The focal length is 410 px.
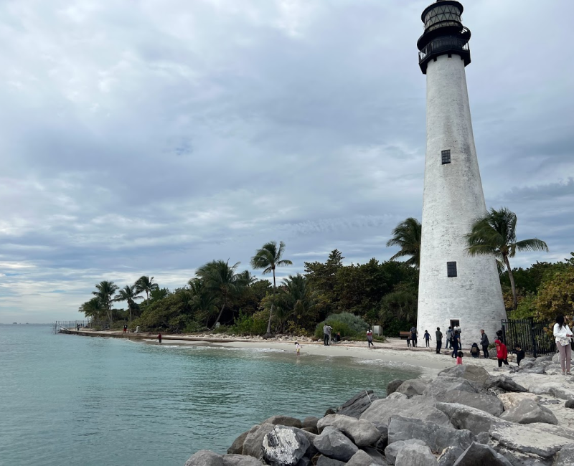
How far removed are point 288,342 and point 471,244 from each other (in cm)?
1677

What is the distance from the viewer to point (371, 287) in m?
36.4

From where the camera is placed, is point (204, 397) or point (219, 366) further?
point (219, 366)

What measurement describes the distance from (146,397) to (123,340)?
3843 cm

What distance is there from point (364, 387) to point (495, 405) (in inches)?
288

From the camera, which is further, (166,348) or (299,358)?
(166,348)

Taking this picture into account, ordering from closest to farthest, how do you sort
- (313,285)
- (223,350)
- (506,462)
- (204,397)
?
(506,462) → (204,397) → (223,350) → (313,285)

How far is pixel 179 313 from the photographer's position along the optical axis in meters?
50.8

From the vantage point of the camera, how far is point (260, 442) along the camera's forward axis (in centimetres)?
762

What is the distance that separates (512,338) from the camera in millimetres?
20484

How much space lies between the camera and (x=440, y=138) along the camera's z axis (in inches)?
958

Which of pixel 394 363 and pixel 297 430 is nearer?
pixel 297 430

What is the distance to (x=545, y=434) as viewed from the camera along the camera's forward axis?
6.27 m

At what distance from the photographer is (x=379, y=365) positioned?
20.6 meters

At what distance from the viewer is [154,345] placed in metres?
39.1

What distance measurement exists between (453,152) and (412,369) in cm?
1261

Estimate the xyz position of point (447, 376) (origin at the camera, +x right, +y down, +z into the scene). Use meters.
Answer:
(4.37, 3.92, 11.22)

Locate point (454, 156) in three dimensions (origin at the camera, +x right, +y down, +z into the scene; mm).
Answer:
(9657, -4404, 23750)

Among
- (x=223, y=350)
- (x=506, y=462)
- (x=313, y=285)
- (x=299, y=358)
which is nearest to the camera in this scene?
(x=506, y=462)

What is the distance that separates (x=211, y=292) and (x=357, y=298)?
18.3 m

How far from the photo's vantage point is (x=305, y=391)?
14.8 m

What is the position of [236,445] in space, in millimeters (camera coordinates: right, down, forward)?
(-1014, 4264, 8258)

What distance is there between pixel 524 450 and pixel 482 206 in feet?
66.5
